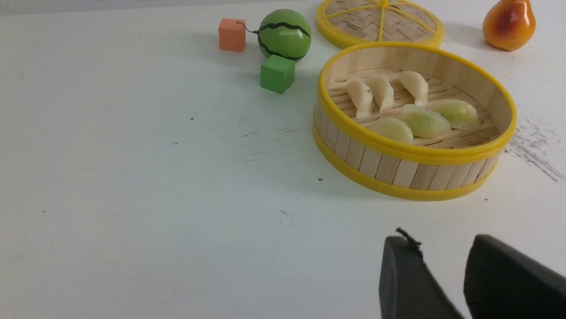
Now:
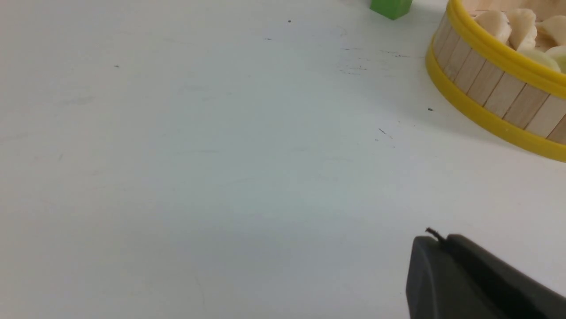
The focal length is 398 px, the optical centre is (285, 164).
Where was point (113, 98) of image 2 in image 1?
[48, 245]
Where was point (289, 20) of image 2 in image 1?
[192, 117]
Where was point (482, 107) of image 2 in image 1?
[358, 171]
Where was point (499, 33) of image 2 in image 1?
[362, 101]
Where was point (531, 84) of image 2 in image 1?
[386, 154]
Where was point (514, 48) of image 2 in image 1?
[377, 110]
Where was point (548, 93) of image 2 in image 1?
[399, 158]
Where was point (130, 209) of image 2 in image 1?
out of view
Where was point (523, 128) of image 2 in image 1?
[391, 183]
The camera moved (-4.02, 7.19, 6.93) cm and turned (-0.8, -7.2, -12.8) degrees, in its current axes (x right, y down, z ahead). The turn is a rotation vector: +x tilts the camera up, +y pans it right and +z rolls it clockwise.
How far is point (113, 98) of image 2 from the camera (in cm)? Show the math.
In image 1: (48, 245)
Lens distortion: small
With the camera's turn undone = (48, 245) rotated by (0.8, 7.2, 12.8) degrees = (101, 189)
Disparity in y = 189 − 98 = 91 px
Pixels from centre = 189 − 164 = 25 px
Depth = (focal length × move down − pixels from centre × move ahead) / disparity = (398 × 7.19 − 25 × 6.93) / 91 = (2861.62 − 173.25) / 91 = 2688.37 / 91 = 29.5 cm
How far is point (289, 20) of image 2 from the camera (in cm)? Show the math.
In image 1: (192, 117)
Lens distortion: small
With the camera's turn undone = (192, 117) rotated by (0.8, 7.2, 12.8) degrees = (256, 99)
Disparity in y = 99 − 20 = 79 px
Pixels from centre = 99 − 164 = -65 px
Depth = (focal length × move down − pixels from centre × move ahead) / disparity = (398 × 7.19 − (-65) × 6.93) / 79 = (2861.62 − (-450.45)) / 79 = 3312.07 / 79 = 41.9 cm
